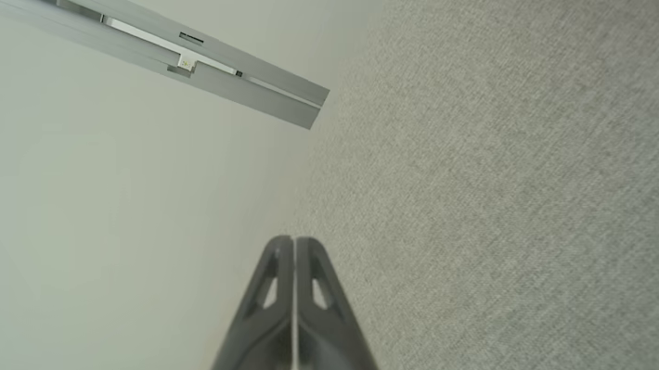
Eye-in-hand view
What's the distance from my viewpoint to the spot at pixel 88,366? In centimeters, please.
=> Roughly 101.6 centimeters.
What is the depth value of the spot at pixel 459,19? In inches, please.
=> Roughly 10.7 inches.
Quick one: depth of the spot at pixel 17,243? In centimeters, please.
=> Roughly 79.6 centimeters.
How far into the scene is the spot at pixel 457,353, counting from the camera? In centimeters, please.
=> Roughly 19.4 centimeters.
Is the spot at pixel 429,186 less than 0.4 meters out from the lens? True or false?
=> True.
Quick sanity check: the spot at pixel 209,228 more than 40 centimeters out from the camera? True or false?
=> True.
